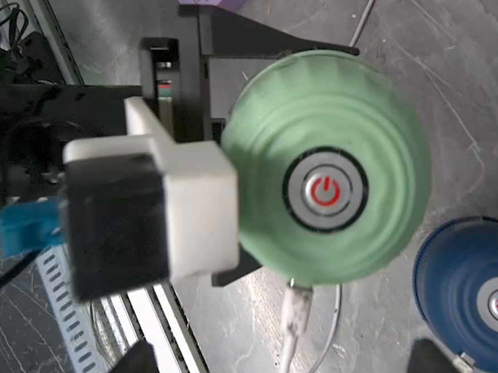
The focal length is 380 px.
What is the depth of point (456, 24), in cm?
35.6
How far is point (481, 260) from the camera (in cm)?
22.4
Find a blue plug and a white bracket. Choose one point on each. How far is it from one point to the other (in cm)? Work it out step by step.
Blue plug: at (27, 228), depth ≈ 10.4 cm
White bracket: at (199, 192), depth ≈ 10.6 cm
Gap in the image plane ≈ 4.8 cm
Depth gap = 10.6 - 10.4 = 0.2 cm
Total distance = √(gap in the image plane² + depth gap²) = √(4.8² + 0.2²) = 4.8 cm
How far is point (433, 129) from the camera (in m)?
0.348
